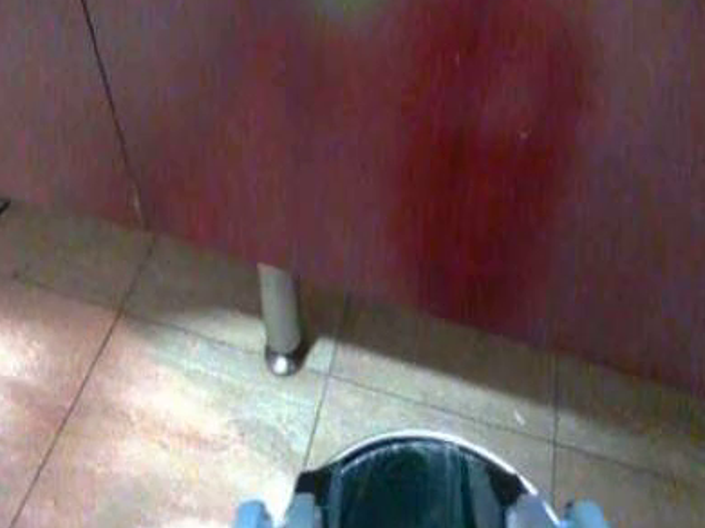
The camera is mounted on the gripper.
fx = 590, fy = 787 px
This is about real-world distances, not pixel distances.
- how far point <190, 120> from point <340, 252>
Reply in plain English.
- That's roughly 6.3 inches.
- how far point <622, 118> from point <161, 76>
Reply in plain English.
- That's roughly 14.2 inches.
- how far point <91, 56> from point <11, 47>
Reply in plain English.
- That's roughly 3.0 inches.
